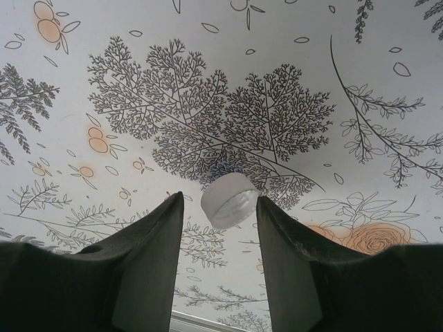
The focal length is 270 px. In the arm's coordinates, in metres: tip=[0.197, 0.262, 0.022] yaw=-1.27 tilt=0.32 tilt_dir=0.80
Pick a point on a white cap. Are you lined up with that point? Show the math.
White cap: pixel (228, 199)
Where the gripper would land: (219, 199)
Gap right in the image ≈ 0.007 m
Gap up in the image ≈ 0.008 m
Image right, in the arm's axes = (cos(yaw), sin(yaw)) = (cos(-1.27), sin(-1.27)) = (0.296, -0.955)
Image up, in the arm's axes = (-sin(yaw), cos(yaw)) = (0.955, 0.296)
Move = gap right × image right + gap up × image up = 0.007 × (0.296, -0.955) + 0.008 × (0.955, 0.296) = (0.010, -0.004) m
Target = tip + move = (0.197, 0.262) + (0.010, -0.004) = (0.207, 0.258) m
Length of the move = √(0.010² + (-0.004)²) = 0.011 m
Lined up (within 0.02 m)? 0.011 < 0.02, so yes
